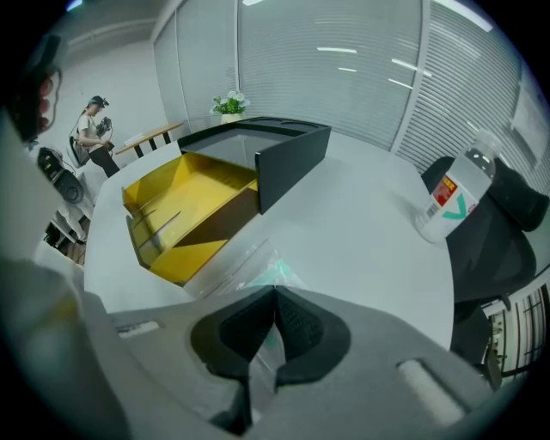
**Range to the yellow drawer near (171, 253)?**
It's about 84mm away.

**Checking: how far is the yellow drawer near (171, 253) from pixel (252, 310)?**
approx 74mm

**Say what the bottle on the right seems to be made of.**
Clear plastic

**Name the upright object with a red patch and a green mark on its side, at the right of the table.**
A bottle

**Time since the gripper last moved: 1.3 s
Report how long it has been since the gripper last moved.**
1.3 s

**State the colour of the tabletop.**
The tabletop is white.

